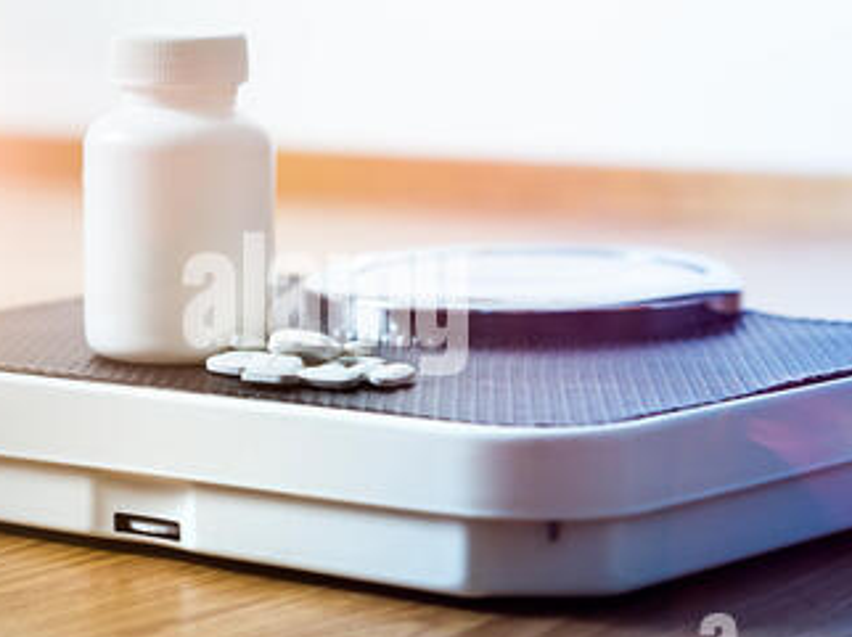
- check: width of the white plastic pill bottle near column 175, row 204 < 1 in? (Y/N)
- N.
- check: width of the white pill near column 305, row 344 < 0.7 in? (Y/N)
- Y.
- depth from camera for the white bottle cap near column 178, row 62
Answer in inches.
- 28.5 in.
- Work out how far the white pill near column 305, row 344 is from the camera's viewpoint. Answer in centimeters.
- 73.0 cm.
